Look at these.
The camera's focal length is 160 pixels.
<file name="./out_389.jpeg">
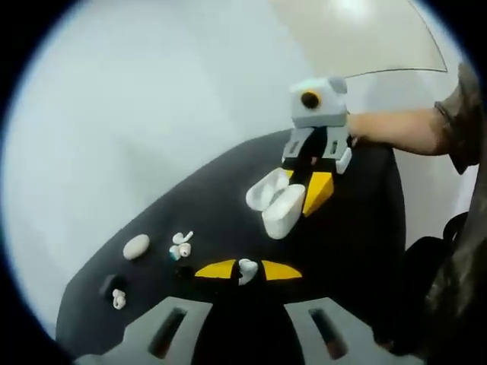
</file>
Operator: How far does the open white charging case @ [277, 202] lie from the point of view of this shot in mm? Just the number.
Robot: 142
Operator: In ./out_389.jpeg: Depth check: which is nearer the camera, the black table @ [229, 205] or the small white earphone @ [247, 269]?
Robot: small white earphone
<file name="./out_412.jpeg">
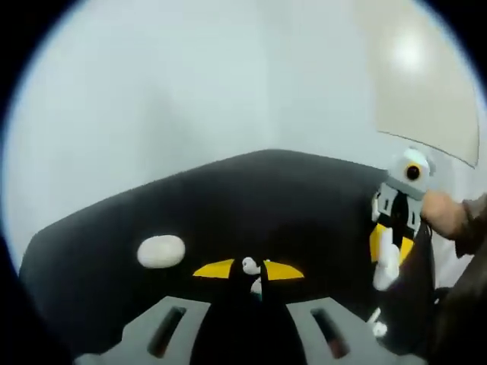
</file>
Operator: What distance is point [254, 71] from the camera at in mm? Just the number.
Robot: 620
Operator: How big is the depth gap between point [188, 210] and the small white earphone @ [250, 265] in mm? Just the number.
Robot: 128
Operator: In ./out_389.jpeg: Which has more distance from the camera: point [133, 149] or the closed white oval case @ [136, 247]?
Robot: point [133, 149]
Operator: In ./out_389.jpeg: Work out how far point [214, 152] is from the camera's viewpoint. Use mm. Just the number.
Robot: 774
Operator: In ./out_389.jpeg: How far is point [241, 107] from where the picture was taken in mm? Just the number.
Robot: 755
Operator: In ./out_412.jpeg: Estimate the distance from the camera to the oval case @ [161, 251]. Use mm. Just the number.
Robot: 155
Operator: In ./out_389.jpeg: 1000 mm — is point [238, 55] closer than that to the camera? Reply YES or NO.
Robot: YES
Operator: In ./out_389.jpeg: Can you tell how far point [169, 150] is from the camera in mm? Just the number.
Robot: 615
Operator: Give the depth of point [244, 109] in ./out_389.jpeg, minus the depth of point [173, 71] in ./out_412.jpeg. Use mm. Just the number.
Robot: 364
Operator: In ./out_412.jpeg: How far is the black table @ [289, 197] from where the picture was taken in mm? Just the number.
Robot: 316
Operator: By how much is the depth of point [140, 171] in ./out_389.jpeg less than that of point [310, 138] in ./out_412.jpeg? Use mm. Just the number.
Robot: 157
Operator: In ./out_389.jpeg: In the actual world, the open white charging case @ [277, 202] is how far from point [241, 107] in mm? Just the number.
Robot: 747
